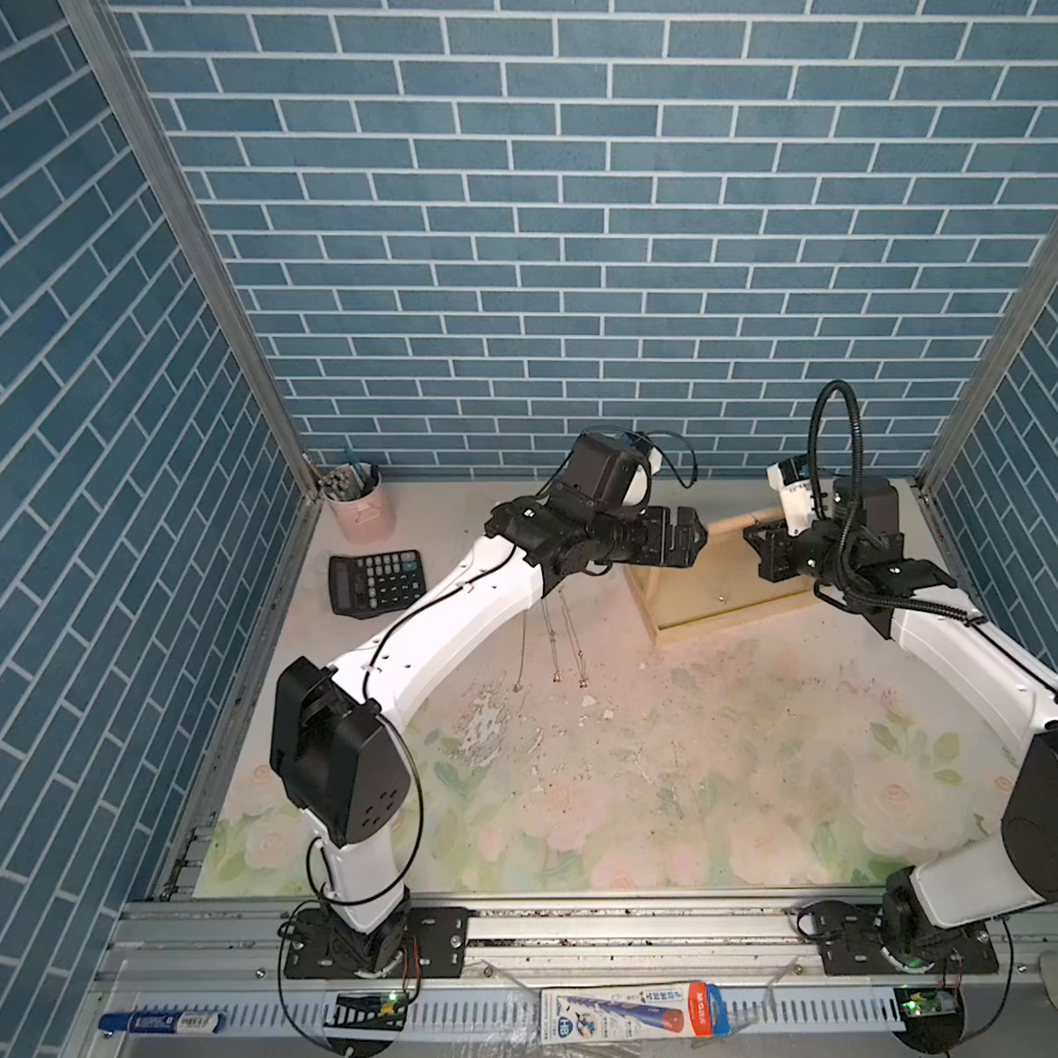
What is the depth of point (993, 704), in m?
0.516
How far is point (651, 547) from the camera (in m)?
0.704
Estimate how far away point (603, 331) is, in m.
1.024
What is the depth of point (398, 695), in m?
0.469
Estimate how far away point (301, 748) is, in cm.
49.6
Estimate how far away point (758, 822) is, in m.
0.849
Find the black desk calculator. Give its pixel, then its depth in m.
(361, 584), 1.050 m
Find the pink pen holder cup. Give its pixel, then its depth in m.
(370, 519), 1.077 m
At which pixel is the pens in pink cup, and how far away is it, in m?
(345, 482), 0.989 m
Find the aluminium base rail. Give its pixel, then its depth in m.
(474, 977), 0.731 m
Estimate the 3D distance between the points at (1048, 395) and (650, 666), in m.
0.712
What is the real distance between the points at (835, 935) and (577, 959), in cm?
30.0
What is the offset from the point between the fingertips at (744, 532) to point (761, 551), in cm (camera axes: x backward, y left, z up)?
3.7, -1.3, -2.5
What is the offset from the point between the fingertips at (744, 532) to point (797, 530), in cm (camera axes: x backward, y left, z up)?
9.4, -4.2, 0.1
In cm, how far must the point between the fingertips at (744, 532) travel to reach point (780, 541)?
10.7
